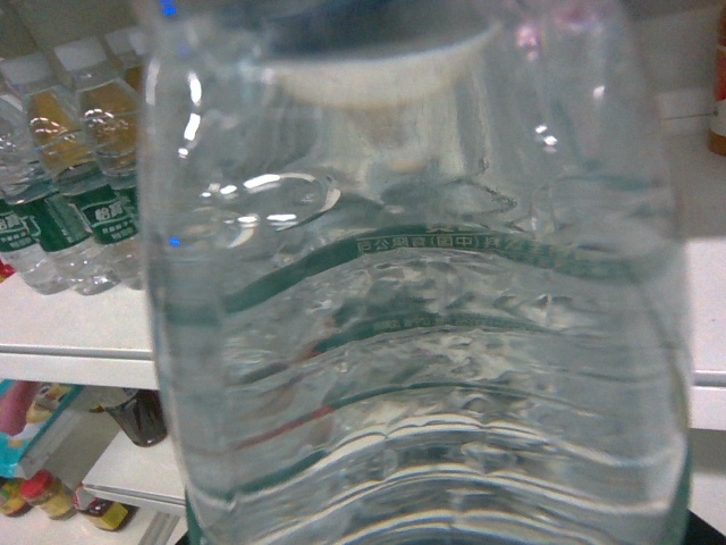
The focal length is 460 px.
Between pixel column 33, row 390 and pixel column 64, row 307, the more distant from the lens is pixel column 33, row 390.
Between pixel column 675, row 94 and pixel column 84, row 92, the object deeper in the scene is pixel column 675, row 94.
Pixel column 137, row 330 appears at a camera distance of 418 mm.
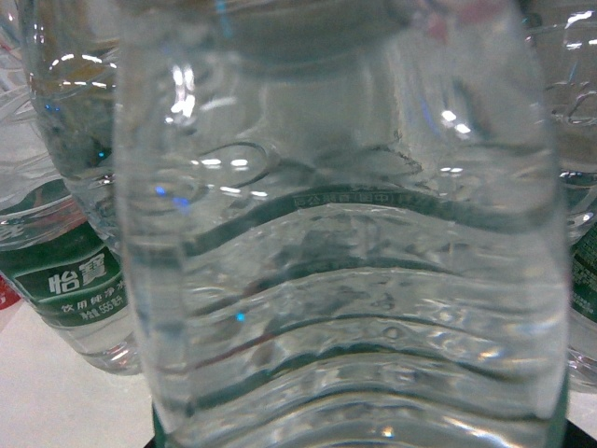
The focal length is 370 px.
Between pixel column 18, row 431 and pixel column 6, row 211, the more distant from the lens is pixel column 18, row 431.
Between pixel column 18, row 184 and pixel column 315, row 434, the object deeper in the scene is pixel column 18, row 184.
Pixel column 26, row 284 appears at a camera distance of 157 mm.
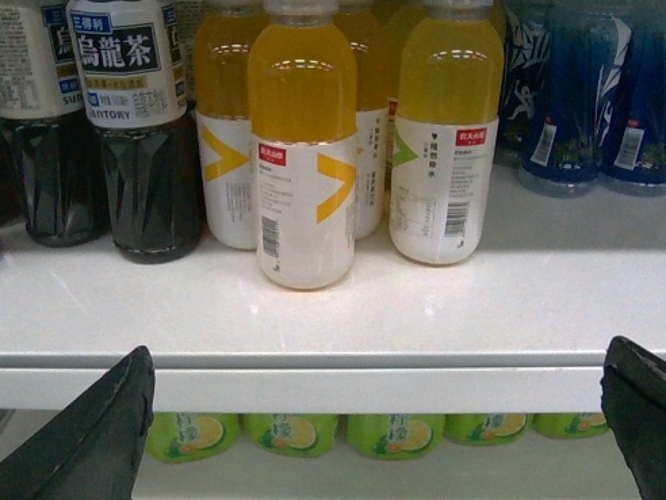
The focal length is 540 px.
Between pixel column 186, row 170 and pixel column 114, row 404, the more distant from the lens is pixel column 186, row 170.
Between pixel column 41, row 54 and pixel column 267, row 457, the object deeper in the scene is pixel column 267, row 457.
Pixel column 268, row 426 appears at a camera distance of 523 mm.
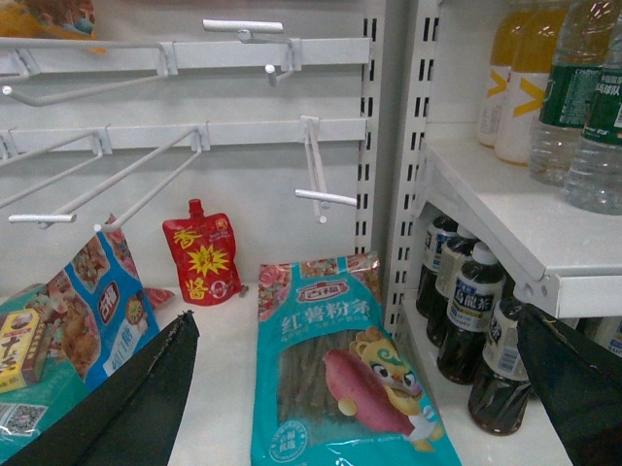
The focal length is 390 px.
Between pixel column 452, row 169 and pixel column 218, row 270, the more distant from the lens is pixel column 218, row 270.
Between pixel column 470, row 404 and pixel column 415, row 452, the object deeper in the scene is pixel column 470, row 404.
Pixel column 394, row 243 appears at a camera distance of 667 mm.
